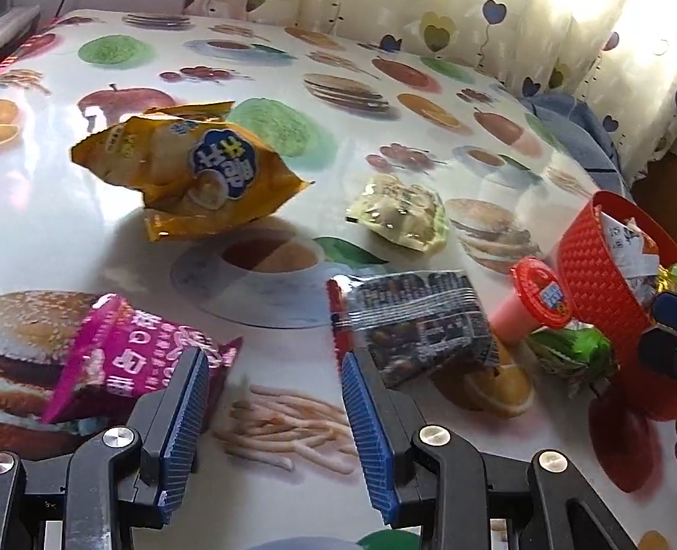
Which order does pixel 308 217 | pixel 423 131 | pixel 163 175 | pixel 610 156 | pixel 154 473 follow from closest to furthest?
pixel 154 473 < pixel 163 175 < pixel 308 217 < pixel 423 131 < pixel 610 156

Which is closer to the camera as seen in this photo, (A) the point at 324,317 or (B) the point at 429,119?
(A) the point at 324,317

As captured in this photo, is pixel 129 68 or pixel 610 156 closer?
pixel 129 68

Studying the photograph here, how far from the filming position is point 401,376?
0.178 m

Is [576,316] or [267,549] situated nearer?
[267,549]

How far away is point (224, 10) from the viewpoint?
491 mm

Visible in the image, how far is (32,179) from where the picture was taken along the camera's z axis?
0.186 meters

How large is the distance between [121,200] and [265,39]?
34.2 centimetres

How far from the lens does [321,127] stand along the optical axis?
31.6 cm

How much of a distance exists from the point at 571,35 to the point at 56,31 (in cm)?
87.3

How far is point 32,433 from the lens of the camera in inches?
4.46

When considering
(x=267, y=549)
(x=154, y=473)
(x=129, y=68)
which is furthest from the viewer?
(x=129, y=68)

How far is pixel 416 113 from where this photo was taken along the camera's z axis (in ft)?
1.313

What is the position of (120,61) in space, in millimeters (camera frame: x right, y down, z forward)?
(-198, -201, 305)

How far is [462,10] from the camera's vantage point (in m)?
0.549

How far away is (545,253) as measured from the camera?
30.4 cm

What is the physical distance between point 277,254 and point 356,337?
6.2cm

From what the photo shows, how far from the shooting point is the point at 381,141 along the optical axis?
33.0 centimetres

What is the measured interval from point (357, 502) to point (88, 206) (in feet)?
0.647

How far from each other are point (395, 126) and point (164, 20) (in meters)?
0.323

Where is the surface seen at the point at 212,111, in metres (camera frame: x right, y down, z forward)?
(-0.068, -0.091, 0.207)

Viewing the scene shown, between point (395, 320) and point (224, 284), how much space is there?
8.3 centimetres

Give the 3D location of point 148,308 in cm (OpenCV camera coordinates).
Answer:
(-8.3, 1.6, 16.7)
